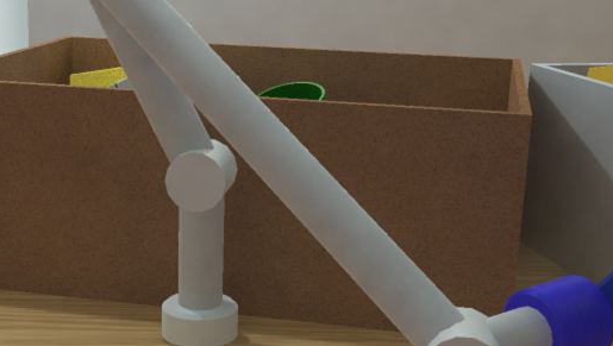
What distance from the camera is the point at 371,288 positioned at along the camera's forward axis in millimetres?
788

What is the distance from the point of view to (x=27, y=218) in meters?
1.073

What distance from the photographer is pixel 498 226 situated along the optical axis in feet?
3.267

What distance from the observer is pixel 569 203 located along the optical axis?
123.3cm

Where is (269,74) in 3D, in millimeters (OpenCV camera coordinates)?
(-49, -129, 1398)

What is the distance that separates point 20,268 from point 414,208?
0.412 m

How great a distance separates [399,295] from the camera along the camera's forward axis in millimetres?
776

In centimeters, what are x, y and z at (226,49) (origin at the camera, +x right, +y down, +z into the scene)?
(-10.5, -16.3, 139.9)

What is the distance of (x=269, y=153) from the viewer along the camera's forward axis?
2.705 ft

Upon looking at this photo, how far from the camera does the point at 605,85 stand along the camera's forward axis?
1.161 m

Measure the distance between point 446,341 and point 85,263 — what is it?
18.22 inches

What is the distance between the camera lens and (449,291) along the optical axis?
101.8cm

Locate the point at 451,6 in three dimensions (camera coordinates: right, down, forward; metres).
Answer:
(0.245, -0.282, 1.833)

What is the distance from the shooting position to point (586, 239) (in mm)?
1201
